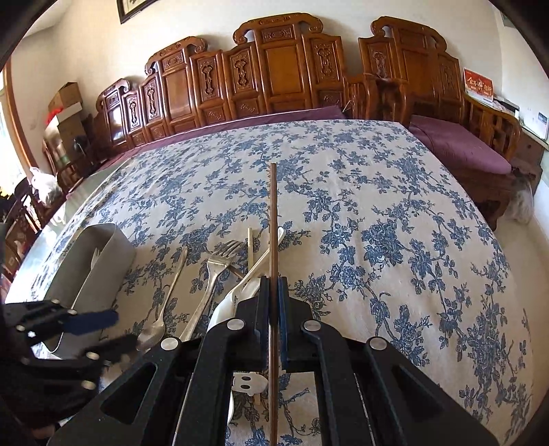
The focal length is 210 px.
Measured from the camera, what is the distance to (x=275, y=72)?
0.953m

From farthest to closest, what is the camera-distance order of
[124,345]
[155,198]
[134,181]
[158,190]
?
[134,181], [158,190], [155,198], [124,345]

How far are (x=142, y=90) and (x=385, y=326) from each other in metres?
1.824

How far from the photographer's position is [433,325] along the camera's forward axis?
0.136 m

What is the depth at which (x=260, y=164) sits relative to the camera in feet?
1.249

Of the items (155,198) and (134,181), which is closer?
(155,198)

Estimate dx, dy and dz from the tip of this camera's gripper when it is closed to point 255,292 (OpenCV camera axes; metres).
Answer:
(-0.017, 0.016, 0.049)

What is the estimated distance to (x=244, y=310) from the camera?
0.090 metres

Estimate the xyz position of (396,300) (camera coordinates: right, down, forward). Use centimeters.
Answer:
(11.3, 6.3, 16.4)

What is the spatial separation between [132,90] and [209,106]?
757 millimetres

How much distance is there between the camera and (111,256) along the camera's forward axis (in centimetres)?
21.5

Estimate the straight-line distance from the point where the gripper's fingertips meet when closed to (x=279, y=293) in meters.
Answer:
0.025

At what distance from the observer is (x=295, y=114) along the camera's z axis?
3.184 feet

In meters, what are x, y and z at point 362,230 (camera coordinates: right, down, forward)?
(0.104, -0.001, 0.230)

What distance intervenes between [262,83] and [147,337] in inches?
50.16

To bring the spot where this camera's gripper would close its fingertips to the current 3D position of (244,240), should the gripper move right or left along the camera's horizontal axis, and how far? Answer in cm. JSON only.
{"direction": "left", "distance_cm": 3.5}

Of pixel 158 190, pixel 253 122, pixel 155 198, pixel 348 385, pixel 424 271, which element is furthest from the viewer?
pixel 253 122

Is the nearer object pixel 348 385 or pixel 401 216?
pixel 348 385

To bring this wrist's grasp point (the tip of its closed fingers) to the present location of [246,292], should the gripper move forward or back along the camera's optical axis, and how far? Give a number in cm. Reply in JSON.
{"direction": "forward", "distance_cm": 4.9}

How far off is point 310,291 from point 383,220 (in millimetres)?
132

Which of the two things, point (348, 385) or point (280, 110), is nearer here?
point (348, 385)

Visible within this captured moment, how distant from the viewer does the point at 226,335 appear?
72 millimetres

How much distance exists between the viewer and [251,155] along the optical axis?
0.423 m

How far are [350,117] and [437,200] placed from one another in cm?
79.6

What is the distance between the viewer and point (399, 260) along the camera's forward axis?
0.192 m

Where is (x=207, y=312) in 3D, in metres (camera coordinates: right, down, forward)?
(-0.065, 0.079, 0.189)

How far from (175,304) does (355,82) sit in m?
0.904
